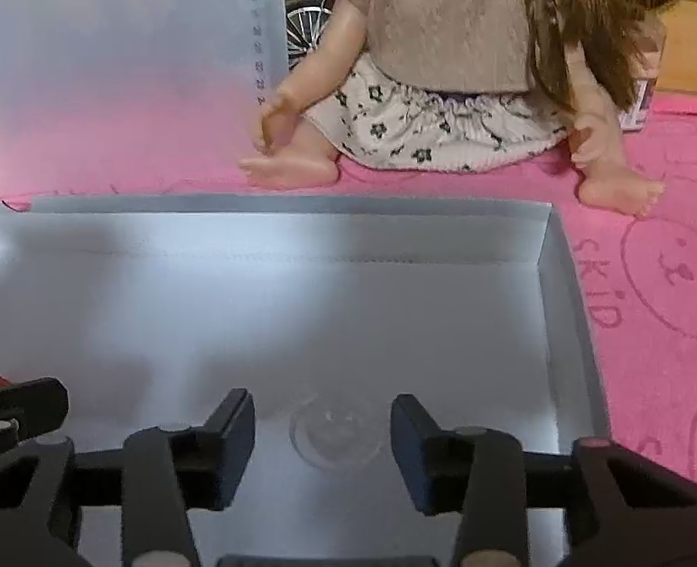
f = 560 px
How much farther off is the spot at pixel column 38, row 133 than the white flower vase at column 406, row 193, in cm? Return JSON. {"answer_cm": null}
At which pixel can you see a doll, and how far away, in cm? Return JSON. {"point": [455, 14], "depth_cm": 25.7}
